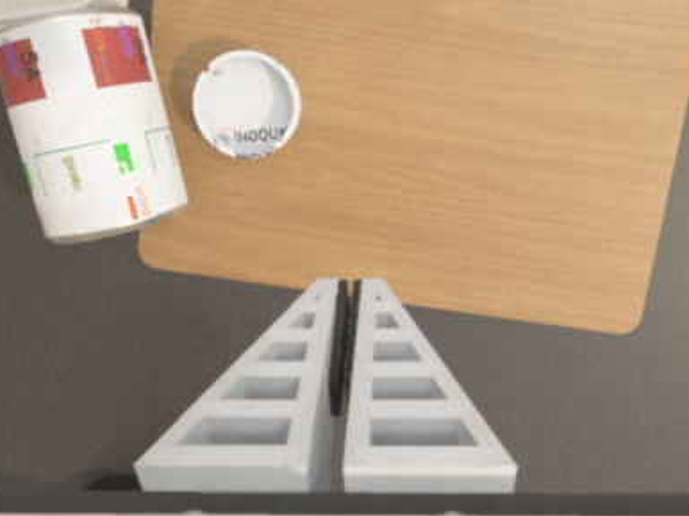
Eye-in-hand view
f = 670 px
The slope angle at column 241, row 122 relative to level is 0 degrees.
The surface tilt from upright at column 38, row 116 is 78 degrees.
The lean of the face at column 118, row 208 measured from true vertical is 62 degrees.
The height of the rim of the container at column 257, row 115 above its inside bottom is 18 mm.
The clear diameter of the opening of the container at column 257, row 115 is 52 mm.
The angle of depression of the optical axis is 73 degrees.
